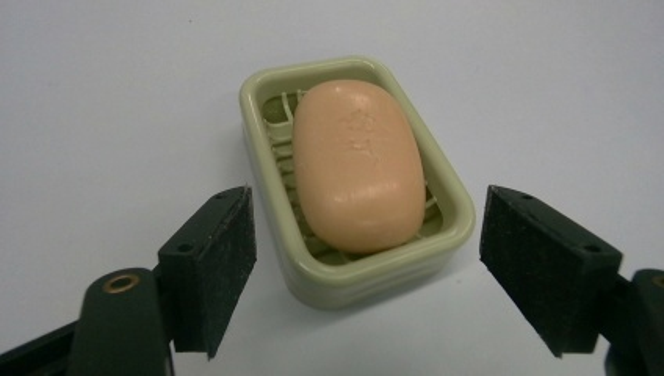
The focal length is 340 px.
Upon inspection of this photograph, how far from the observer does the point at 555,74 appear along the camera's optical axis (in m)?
0.252

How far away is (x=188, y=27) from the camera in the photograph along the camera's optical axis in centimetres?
24.3

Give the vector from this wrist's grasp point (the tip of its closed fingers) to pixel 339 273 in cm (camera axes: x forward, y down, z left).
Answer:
(1.5, 2.5, 0.7)

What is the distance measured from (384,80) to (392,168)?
7.1 cm

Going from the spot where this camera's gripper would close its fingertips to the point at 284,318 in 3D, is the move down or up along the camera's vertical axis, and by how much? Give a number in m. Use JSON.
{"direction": "down", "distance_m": 0.049}

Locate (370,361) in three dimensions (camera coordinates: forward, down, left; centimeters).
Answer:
(14.2, 7.2, -1.6)

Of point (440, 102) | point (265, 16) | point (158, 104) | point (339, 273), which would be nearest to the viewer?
point (339, 273)

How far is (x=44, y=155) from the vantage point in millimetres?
180

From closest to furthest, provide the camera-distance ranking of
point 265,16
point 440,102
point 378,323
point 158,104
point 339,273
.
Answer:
1. point 339,273
2. point 378,323
3. point 158,104
4. point 440,102
5. point 265,16

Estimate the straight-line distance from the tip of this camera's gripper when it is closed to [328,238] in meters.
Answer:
0.028

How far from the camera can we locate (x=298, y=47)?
0.794 ft

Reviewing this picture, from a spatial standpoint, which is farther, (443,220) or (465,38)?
(465,38)

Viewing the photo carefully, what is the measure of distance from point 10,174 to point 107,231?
64 mm

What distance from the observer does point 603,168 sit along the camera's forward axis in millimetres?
207

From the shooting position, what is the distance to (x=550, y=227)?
76mm

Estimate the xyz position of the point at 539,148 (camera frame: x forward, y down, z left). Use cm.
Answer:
(21.2, -2.5, -13.0)

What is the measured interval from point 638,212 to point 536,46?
14.9 centimetres

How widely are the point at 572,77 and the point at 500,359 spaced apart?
0.217 meters

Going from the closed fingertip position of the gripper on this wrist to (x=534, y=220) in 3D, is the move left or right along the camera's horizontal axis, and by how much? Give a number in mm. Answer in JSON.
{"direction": "right", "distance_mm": 39}

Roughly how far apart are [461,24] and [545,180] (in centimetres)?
15.1

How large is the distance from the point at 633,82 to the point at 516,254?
0.266 m

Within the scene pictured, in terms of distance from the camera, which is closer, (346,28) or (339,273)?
(339,273)

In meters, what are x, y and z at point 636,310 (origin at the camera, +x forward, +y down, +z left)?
(0.061, 0.022, -0.055)

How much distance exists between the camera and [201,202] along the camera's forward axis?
0.568 ft

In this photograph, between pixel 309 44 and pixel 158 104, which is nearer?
pixel 158 104

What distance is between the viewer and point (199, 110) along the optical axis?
0.204 meters

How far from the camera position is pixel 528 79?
24.6 cm
